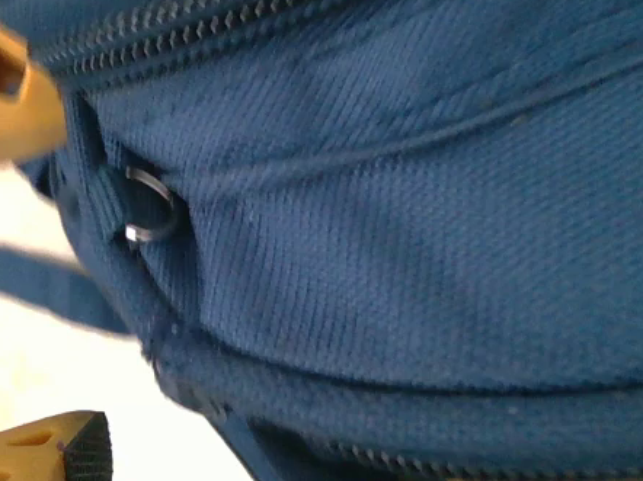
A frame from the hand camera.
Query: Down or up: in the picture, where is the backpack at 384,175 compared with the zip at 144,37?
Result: Down
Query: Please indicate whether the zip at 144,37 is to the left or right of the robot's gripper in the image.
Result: Left
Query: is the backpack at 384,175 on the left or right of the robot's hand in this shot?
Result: Right
